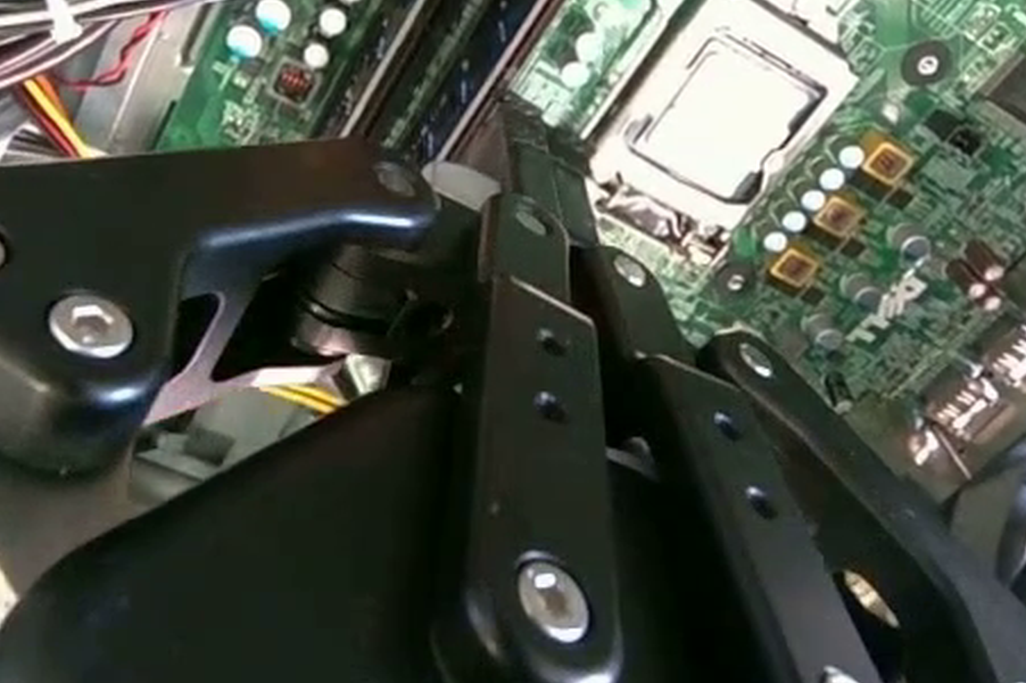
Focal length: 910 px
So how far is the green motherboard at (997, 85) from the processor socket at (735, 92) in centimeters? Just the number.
6.7

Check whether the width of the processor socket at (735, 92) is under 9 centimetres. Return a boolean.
True

